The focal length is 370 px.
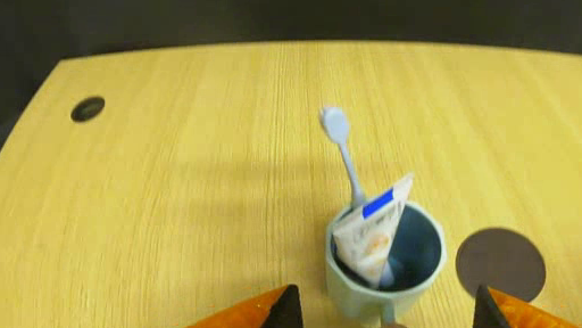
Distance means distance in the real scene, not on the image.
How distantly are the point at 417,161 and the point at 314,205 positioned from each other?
0.13 meters

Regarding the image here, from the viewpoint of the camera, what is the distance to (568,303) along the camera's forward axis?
26.1cm

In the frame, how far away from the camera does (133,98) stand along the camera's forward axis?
499mm

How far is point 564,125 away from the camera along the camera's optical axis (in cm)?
42.5

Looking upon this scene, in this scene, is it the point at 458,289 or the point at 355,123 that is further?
the point at 355,123

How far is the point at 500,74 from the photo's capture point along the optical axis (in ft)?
1.65

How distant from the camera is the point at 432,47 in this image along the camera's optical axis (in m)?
0.54

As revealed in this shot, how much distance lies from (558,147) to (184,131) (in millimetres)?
506

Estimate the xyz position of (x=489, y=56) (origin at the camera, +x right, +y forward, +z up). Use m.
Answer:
(0.331, 0.528, 0.211)

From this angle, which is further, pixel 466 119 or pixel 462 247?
pixel 466 119

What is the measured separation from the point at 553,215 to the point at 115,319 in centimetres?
48.3

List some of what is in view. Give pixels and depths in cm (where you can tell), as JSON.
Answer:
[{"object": "toothpaste tube", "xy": [374, 237]}, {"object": "dark round coaster", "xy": [500, 263], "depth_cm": 30.2}, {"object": "toothbrush", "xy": [343, 150]}]

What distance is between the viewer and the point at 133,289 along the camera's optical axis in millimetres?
315

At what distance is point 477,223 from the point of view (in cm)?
33.6

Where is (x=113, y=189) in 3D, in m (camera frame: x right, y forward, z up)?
(-0.215, 0.396, -0.036)

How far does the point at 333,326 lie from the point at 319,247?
0.09 metres

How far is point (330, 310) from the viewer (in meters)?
0.29
